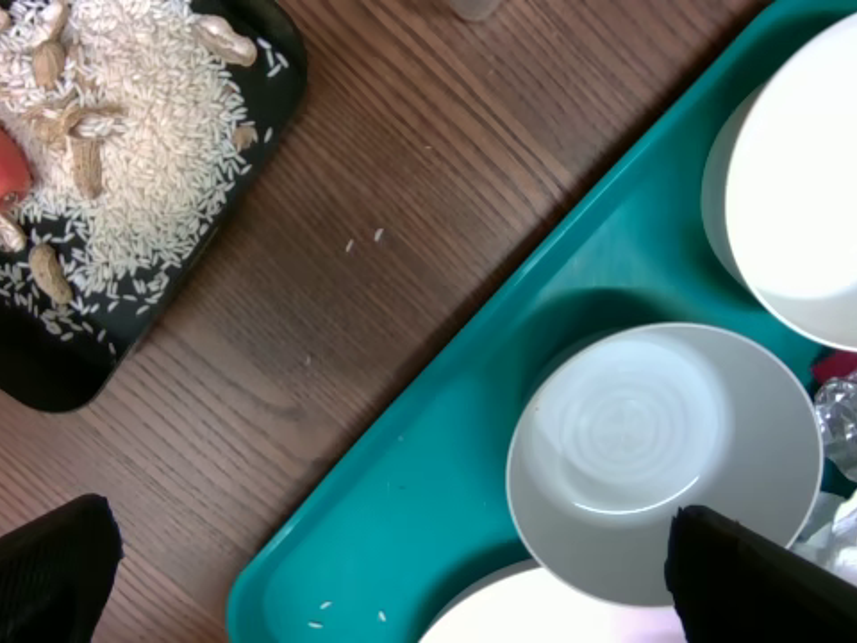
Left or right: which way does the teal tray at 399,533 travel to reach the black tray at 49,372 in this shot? left
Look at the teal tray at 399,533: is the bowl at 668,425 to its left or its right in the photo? right
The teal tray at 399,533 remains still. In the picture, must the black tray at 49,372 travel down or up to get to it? down
